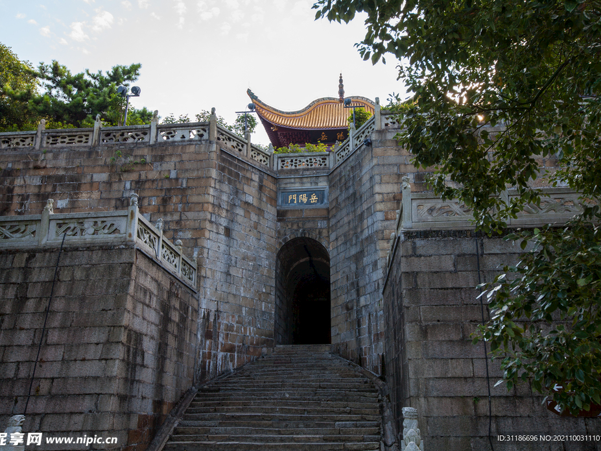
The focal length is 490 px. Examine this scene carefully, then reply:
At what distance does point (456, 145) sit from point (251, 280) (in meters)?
8.65

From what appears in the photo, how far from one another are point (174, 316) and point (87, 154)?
21.6ft

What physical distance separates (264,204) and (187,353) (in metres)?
5.59

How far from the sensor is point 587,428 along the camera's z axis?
6397mm

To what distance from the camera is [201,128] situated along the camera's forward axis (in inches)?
565

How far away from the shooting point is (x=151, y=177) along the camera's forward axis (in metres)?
13.9

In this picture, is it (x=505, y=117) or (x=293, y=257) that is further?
(x=293, y=257)

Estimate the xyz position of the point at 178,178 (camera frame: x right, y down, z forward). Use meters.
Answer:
(-3.40, -1.30, 13.77)

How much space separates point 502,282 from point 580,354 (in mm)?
969

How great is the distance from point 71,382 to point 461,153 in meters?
6.72

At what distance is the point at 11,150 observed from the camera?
14.6m

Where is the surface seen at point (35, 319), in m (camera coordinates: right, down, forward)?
(-4.35, 1.55, 8.17)

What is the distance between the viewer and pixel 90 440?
289 inches

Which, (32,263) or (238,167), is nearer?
(32,263)

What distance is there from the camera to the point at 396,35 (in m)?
5.84

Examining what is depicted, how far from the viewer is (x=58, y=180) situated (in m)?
14.1

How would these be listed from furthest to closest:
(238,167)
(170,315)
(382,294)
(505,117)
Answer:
(238,167) > (382,294) > (170,315) > (505,117)

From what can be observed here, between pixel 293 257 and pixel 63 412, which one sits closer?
pixel 63 412

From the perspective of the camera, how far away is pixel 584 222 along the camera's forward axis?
564cm

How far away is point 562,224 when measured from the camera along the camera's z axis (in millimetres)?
7230

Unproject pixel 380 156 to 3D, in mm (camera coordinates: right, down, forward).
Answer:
(2194, -1874, 13317)

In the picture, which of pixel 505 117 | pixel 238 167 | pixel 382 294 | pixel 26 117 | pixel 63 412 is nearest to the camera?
pixel 505 117

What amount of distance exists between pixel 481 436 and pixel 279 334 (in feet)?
30.8
